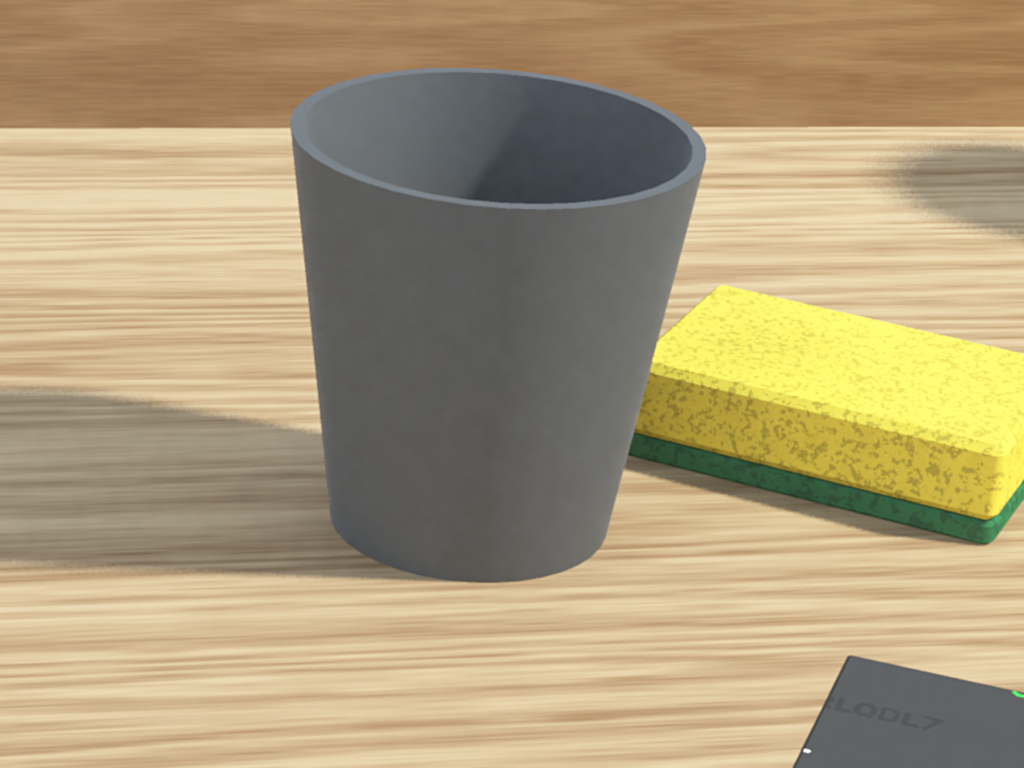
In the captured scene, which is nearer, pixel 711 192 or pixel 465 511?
pixel 465 511

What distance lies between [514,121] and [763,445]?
9.7 cm

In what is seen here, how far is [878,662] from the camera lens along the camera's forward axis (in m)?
0.602

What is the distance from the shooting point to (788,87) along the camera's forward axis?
4.263 feet

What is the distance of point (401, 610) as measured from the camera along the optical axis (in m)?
0.696

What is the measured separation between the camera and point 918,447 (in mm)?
745

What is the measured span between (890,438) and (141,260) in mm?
229

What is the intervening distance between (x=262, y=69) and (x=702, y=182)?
330 mm

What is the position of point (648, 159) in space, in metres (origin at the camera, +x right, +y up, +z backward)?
(0.031, 0.051, -0.728)

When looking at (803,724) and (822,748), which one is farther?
(803,724)

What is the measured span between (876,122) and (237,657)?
0.695 m

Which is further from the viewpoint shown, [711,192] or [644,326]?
[711,192]

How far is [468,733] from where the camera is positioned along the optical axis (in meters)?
0.650

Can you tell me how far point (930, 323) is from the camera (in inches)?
34.33

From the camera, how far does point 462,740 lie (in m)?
0.647

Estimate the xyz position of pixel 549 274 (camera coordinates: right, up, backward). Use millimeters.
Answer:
(8, 23, -671)

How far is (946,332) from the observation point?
2.844 feet

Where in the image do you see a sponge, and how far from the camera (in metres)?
(839, 412), 0.752 metres
